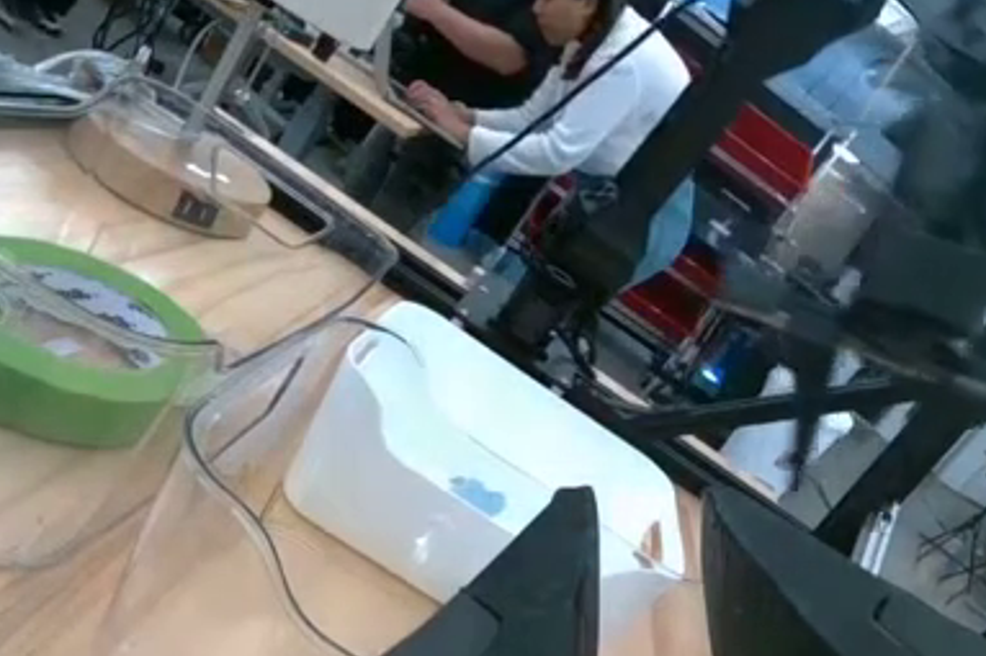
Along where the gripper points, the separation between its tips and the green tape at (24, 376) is 209 millimeters.
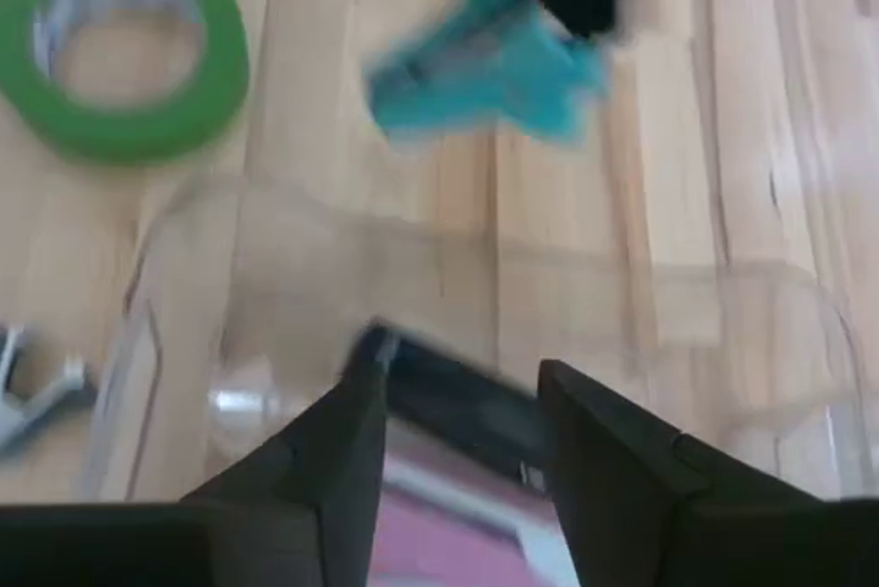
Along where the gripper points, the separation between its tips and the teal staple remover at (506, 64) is 32 millimeters.
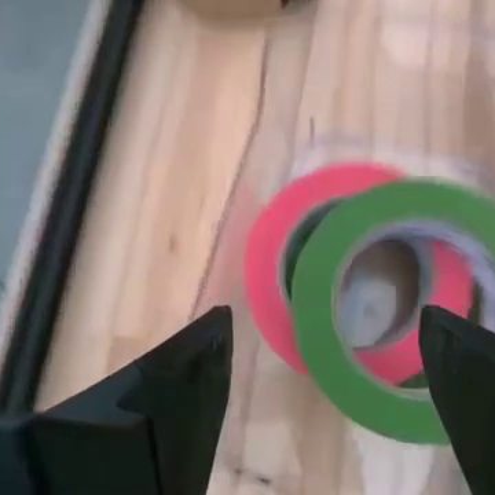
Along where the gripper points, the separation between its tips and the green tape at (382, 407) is 50 millimeters.
